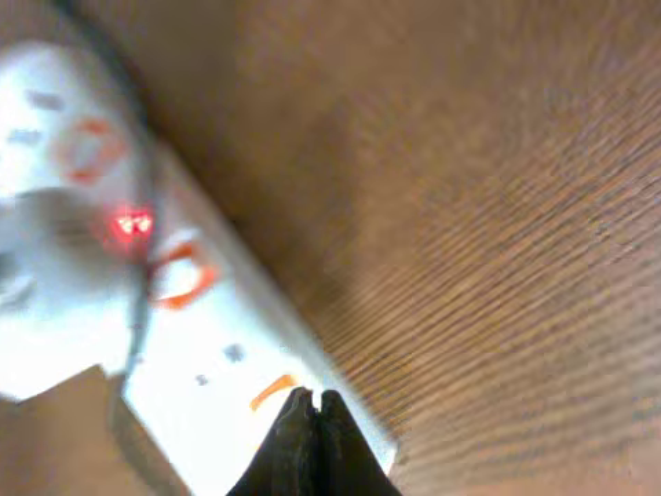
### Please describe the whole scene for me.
A long white object with orange markings, probably a power strip, lies diagonally across the left side of a brown wood-grain surface. A dark cable runs over it near a bright red light, and a rounded grey shape sits on it at the left. The dark tips of a gripper poke in from the bottom edge, and most of the view is out of focus.

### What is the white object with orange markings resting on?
A brown wood-grain surface

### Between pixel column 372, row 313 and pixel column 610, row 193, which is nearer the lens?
Pixel column 610, row 193.

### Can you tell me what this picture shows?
A blurry close-up of a white object with orange markings, which looks like a power strip, lying on a brown wood-grain surface with a dark cable across it and a glowing red light.

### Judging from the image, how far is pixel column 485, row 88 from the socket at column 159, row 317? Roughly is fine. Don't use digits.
Twelve centimetres.

